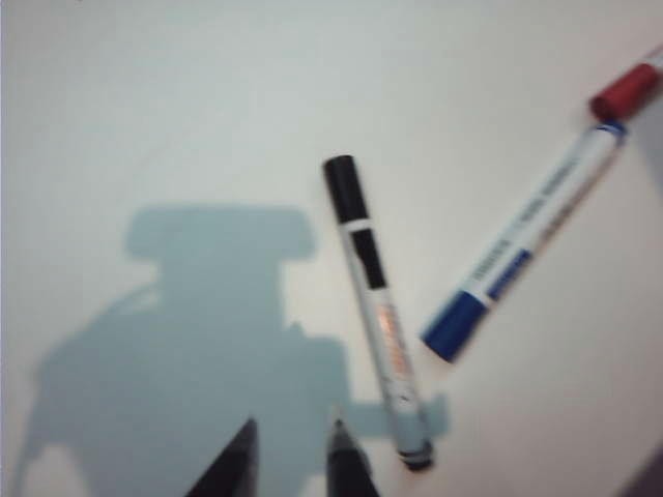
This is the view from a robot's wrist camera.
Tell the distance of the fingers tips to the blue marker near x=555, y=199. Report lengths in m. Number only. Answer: 0.182
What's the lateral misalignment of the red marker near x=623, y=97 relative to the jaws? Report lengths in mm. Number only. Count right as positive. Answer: 147
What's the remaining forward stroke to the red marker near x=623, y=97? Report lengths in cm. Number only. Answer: 17.6
